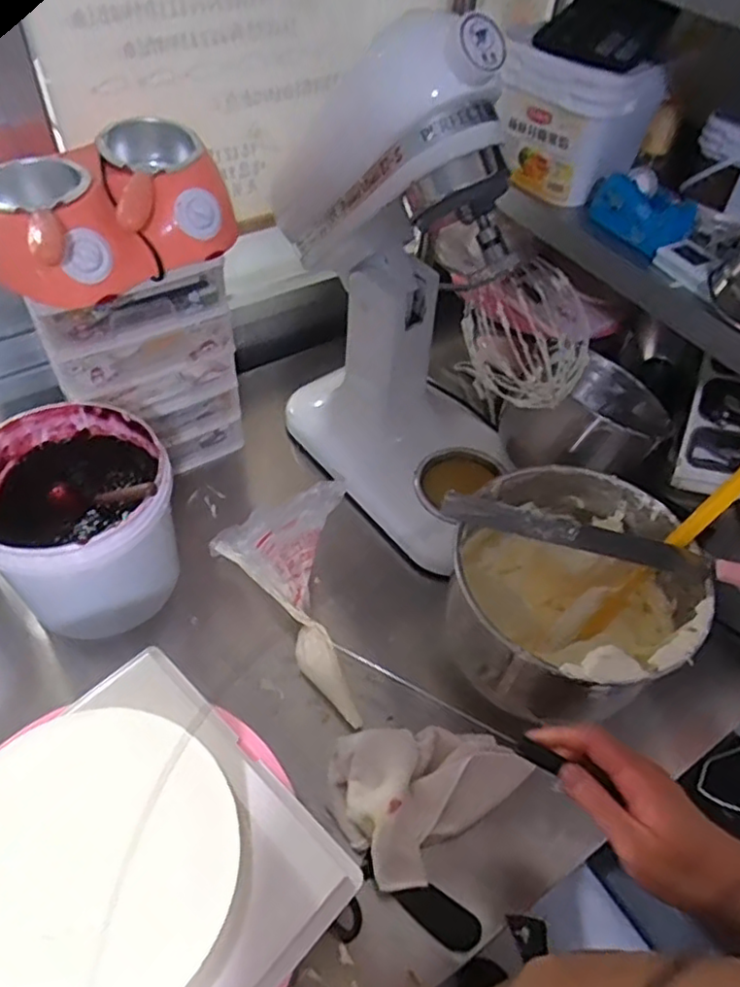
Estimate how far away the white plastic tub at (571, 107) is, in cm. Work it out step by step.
Edges: (531, 29), (531, 196)
True span ≈ 20.0 cm
Apparent span = 196 − 29 = 167 px
Focal length ≈ 650 px
Depth = focal length × true span ÷ apparent span = 650 × 20.0 ÷ 167 = 77.8 cm
